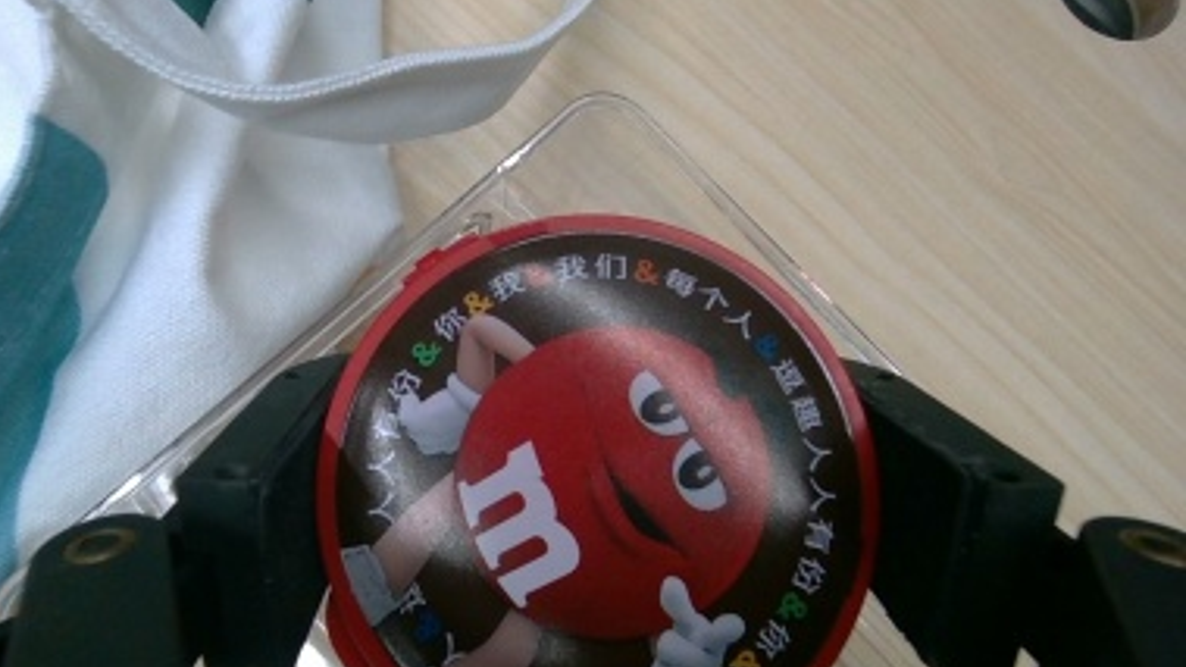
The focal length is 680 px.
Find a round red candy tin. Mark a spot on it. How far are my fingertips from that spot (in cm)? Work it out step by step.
Where the fingertips would meet: at (575, 393), depth ≈ 11.2 cm
Round red candy tin: at (596, 480), depth ≈ 7.4 cm
Ahead = object depth - fingertip depth = 7.4 - 11.2 = -3.8 cm
Right of the fingertips ≈ -0.1 cm
Down from the fingertips ≈ 0.7 cm
Distance = √(ahead² + right² + down²) = √((-3.8)² + (-0.1)² + 0.7²) = 3.9 cm
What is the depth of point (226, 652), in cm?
6.7
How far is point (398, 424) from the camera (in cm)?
7.5
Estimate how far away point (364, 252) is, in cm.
17.4
